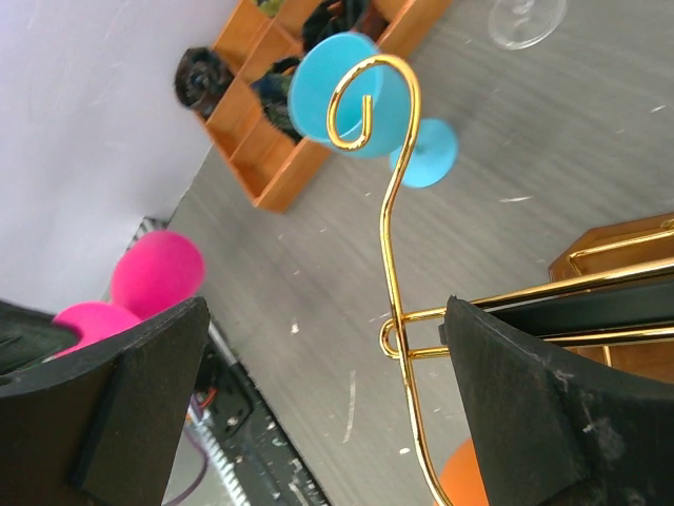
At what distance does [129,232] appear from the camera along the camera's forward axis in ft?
2.46

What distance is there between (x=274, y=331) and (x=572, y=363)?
18.72 inches

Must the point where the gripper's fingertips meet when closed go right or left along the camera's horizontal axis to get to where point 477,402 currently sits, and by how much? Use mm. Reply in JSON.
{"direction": "right", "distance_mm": 45}

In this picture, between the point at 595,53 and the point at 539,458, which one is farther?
the point at 595,53

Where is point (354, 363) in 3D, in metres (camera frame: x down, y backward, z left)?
(0.118, -0.464, -0.026)

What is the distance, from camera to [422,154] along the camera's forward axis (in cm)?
43.4

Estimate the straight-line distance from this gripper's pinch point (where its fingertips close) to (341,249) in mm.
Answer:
341

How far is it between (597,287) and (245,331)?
49.8 centimetres

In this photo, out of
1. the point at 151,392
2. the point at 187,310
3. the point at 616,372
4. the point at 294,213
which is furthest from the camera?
the point at 294,213

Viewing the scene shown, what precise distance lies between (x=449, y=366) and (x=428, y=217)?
5.92 inches

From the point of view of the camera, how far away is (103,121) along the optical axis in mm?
596

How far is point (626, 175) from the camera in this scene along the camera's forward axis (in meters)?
0.33

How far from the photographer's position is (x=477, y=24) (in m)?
0.42

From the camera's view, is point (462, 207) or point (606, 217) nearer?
point (606, 217)

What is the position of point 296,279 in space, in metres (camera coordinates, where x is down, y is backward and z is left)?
(0.028, -0.526, 0.044)

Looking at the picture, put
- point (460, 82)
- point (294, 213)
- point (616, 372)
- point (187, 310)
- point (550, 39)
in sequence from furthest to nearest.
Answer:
point (294, 213) > point (460, 82) > point (550, 39) > point (187, 310) > point (616, 372)

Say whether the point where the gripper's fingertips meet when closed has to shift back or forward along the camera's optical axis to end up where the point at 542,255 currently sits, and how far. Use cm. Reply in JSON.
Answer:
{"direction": "forward", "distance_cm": 21.3}

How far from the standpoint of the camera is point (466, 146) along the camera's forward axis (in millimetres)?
413

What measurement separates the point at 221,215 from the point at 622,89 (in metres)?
0.50

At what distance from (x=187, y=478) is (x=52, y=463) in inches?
24.97

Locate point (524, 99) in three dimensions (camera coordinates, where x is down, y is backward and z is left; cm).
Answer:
(-14.8, -38.5, -18.2)

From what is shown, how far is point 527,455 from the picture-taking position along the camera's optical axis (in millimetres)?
89

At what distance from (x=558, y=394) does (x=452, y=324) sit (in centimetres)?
6.7

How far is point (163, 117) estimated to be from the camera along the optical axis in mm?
643

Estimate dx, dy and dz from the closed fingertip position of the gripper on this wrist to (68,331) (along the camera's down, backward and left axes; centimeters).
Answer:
(3.6, -14.9, 18.9)

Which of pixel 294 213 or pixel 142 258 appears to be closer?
pixel 142 258

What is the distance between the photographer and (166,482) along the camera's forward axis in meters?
0.12
